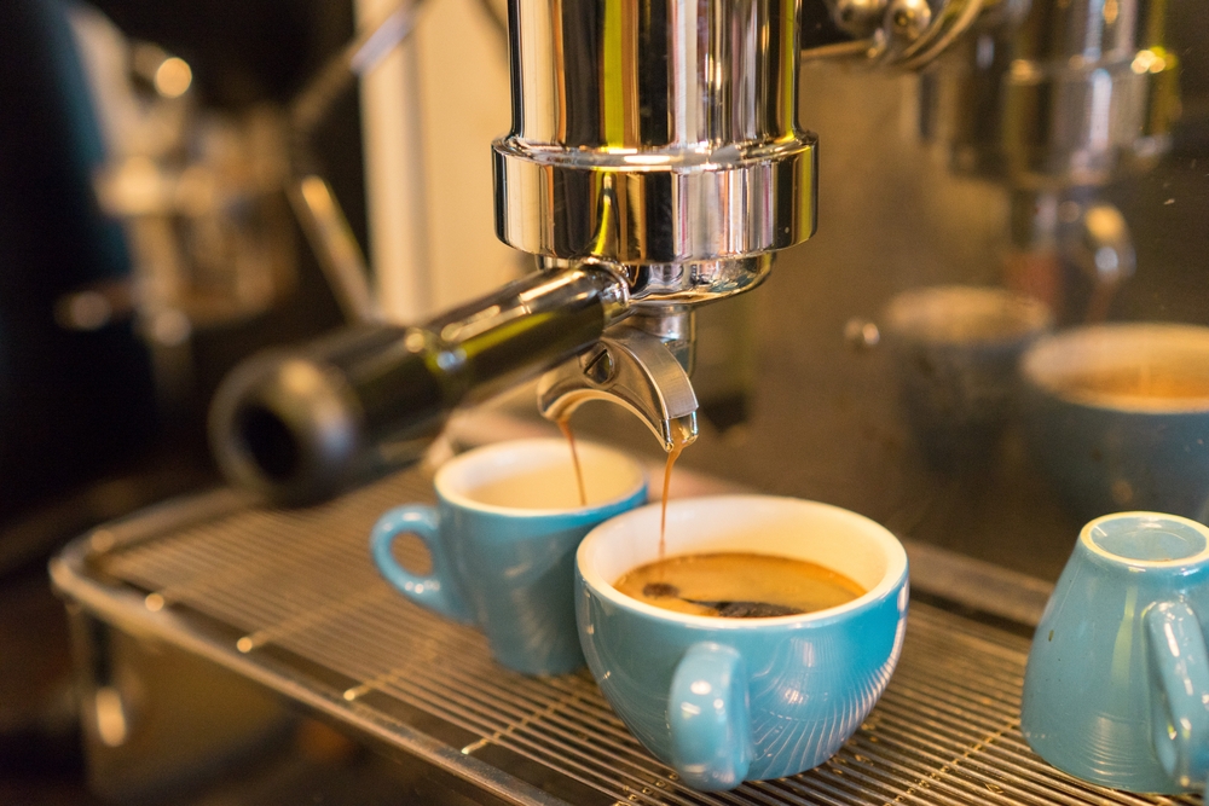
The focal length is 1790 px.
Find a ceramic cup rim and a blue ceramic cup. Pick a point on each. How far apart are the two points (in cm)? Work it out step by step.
Ceramic cup rim: at (745, 625), depth: about 45.4 cm
Blue ceramic cup: at (742, 660), depth: about 45.2 cm
Gap across the image: about 0.9 cm
Depth gap = 45.4 - 45.2 = 0.2 cm
Straight-line distance = sqrt(gap across the image^2 + depth gap^2) = sqrt(0.9^2 + 0.2^2) = 0.9 cm
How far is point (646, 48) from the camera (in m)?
0.437
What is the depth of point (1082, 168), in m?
0.542
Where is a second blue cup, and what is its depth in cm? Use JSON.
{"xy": [510, 543], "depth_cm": 53.0}
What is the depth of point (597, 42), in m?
0.439
